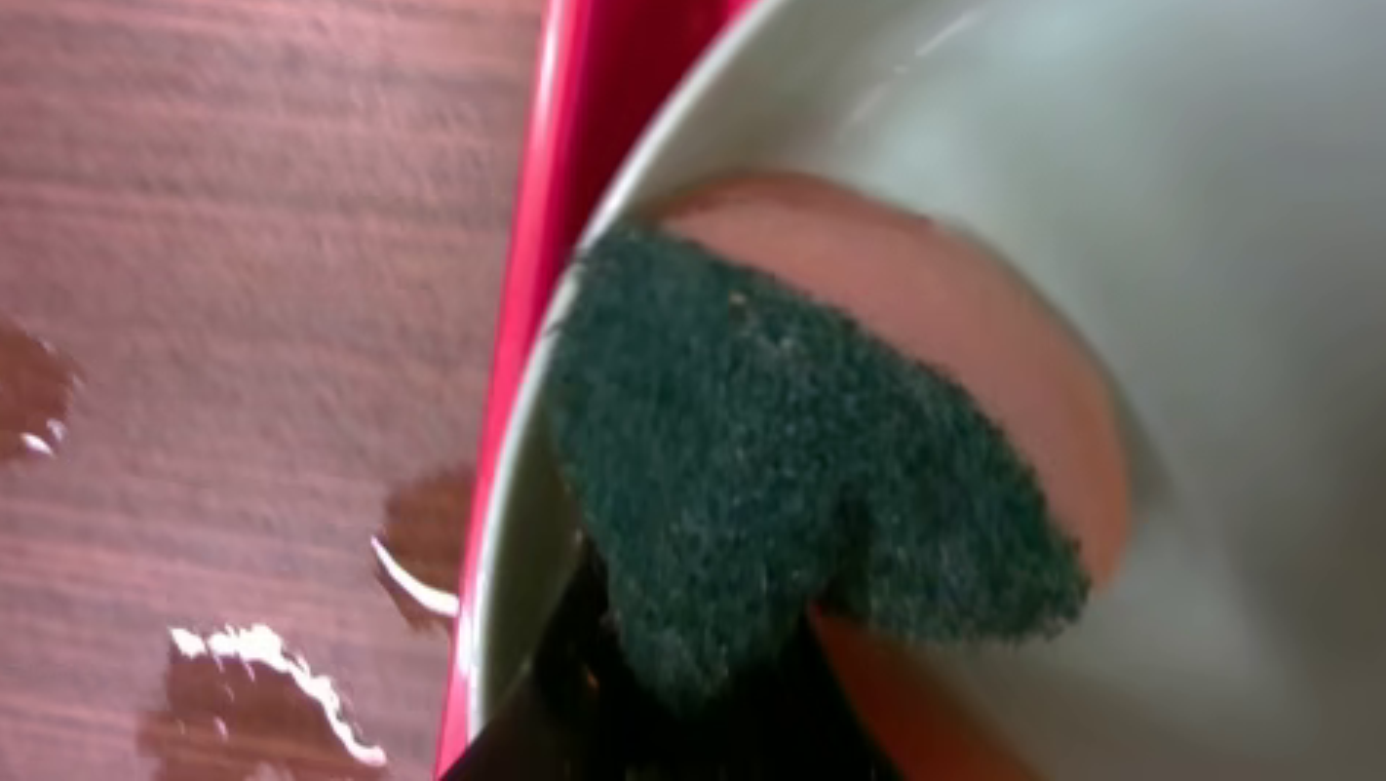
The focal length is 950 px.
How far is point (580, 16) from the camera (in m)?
0.085
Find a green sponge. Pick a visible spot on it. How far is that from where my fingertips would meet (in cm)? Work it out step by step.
Where the fingertips would meet: pixel (678, 592), depth ≈ 9.5 cm
Green sponge: pixel (793, 475), depth ≈ 7.1 cm
Forward = object depth − fingertip depth = 7.1 − 9.5 = -2.4 cm
Right of the fingertips ≈ 0.9 cm
Down from the fingertips ≈ -1.7 cm
Straight-line distance = √(forward² + right² + down²) = √((-2.4)² + 0.9² + (-1.7)²) = 3.1 cm
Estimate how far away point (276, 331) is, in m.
0.109
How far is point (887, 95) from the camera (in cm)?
8.8
